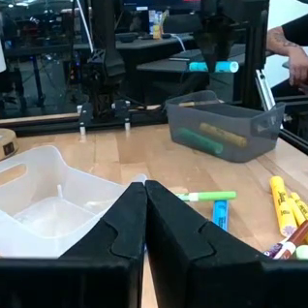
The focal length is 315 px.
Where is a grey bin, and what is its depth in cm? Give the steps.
Location: (223, 129)
Endpoints: (167, 116), (278, 136)
Apparent size = √((278 − 167)² + (136 − 116)²) = 113 px
Actual size ≈ 20.9 cm
Distance = focal length × actual size / apparent size = 315 × 20.9 / 113 = 58.3 cm
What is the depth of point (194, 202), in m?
0.442
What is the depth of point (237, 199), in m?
0.441
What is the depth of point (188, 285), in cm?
6.2
